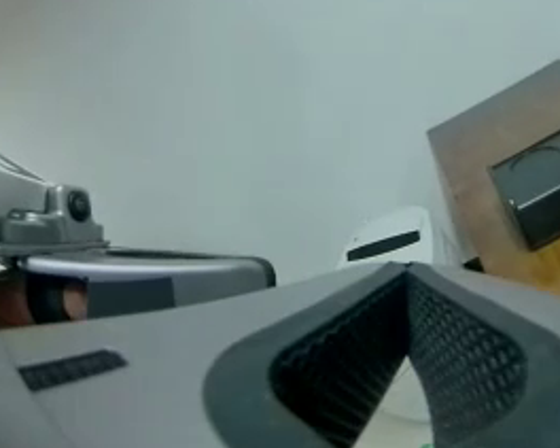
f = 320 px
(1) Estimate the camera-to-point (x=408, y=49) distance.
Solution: 36 inches
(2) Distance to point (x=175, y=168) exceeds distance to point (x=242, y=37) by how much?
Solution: 15 inches
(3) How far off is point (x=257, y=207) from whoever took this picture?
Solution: 56 inches
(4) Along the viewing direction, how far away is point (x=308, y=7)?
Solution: 38 inches
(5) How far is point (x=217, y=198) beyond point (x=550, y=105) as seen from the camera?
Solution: 36 inches
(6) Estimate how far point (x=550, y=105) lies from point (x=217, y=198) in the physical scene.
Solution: 52 inches
